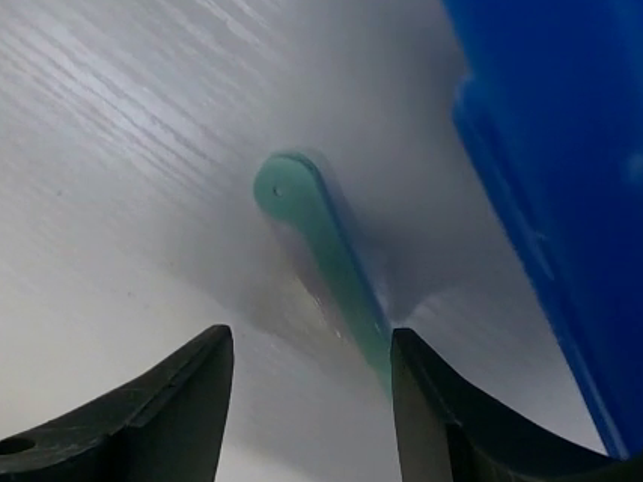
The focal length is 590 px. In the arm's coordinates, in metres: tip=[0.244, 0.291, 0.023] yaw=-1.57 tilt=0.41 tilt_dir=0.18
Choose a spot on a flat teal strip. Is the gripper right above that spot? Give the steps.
Flat teal strip: at (318, 246)
Where the gripper would land: (313, 320)
Offset right in the picture ≈ 0.002 m
Offset up in the picture ≈ 0.023 m
Picture right, in the arm's axes = (cos(yaw), sin(yaw)) = (cos(-1.57), sin(-1.57)) = (0.001, -1.000)
Picture up, in the arm's axes = (-sin(yaw), cos(yaw)) = (1.000, 0.001)
Move = offset right · picture right + offset up · picture up = 0.002 · (0.001, -1.000) + 0.023 · (1.000, 0.001) = (0.023, -0.002) m
Goal = tip + move = (0.244, 0.291) + (0.023, -0.002) = (0.267, 0.289) m
Distance to move = √(0.023² + (-0.002)²) = 0.023 m
Lined up (within 0.02 m)? 0.023 ≥ 0.02, so no
